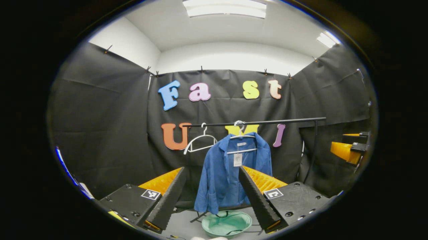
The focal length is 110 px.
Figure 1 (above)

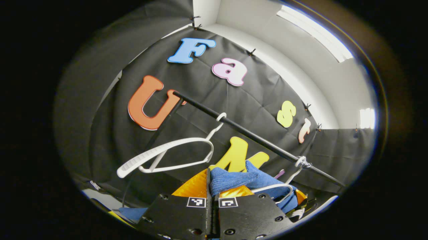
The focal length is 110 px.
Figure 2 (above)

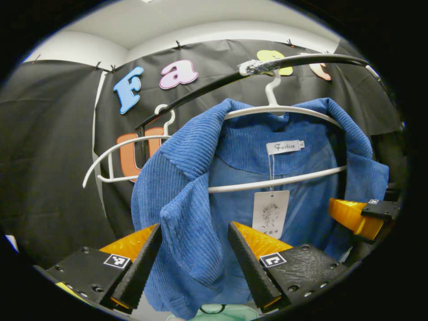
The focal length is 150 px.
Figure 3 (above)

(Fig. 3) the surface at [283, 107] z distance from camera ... 5.3 inches
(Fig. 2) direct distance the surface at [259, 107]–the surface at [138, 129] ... 27.5 inches
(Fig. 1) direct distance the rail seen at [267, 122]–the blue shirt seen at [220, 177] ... 15.5 inches
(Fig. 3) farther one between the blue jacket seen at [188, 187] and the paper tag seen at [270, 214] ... the paper tag
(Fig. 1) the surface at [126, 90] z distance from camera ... 26.4 inches
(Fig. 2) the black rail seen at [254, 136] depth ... 8.1 inches
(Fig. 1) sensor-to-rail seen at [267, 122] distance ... 18.0 inches
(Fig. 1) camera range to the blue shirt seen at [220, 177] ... 19.4 inches
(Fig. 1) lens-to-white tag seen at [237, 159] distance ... 20.9 inches
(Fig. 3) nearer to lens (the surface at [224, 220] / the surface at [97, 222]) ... the surface at [224, 220]
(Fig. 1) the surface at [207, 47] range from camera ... 57.4 inches
